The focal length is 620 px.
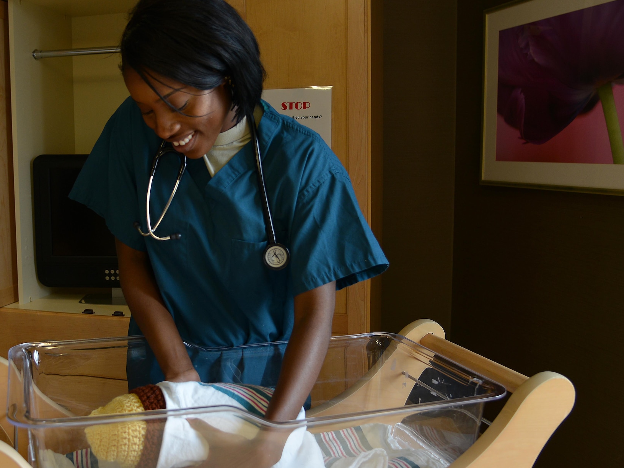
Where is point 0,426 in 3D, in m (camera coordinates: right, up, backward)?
(-0.48, -0.29, -0.94)

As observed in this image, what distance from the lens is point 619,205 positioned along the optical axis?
1923 mm

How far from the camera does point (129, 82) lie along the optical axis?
914 mm

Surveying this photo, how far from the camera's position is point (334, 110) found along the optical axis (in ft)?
6.77

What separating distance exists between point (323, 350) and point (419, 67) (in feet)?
6.77

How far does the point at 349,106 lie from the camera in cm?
205

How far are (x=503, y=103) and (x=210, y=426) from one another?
206 cm

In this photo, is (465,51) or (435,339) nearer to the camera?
(435,339)

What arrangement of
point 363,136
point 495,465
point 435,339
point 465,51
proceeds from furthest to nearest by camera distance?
point 465,51 → point 363,136 → point 435,339 → point 495,465

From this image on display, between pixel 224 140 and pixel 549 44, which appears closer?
pixel 224 140

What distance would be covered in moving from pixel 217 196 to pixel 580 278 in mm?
1483

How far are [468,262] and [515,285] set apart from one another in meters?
0.34

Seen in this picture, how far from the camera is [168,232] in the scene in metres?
1.09

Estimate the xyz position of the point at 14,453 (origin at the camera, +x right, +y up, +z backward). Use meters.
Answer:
(-0.30, -0.22, -0.62)

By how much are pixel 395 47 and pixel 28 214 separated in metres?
1.67

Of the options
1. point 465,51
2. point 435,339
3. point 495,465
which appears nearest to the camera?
point 495,465

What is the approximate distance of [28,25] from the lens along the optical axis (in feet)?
7.99

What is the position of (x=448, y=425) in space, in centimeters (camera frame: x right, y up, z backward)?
(17, -24, -78)

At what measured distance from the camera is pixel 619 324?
75.7 inches

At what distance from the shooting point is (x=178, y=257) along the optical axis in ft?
3.59

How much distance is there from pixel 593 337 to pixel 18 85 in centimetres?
226

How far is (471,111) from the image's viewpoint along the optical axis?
2.64 m

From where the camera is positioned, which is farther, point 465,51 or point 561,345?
point 465,51
